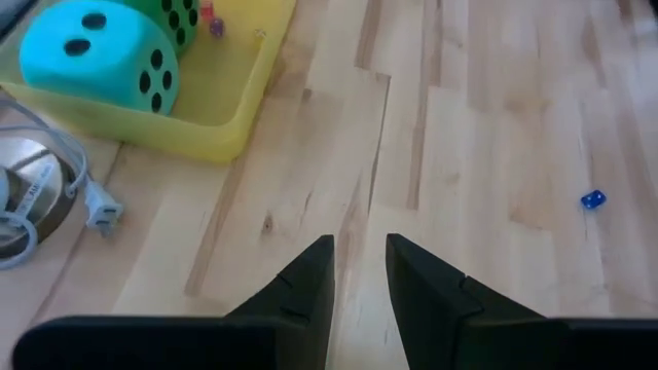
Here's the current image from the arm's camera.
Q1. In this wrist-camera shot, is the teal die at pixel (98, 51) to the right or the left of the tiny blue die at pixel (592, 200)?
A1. Left.

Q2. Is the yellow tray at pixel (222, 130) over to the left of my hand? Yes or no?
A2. Yes.

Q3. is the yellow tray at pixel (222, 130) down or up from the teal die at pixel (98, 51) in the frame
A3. Down.

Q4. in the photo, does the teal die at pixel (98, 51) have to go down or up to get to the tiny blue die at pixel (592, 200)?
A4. Down.

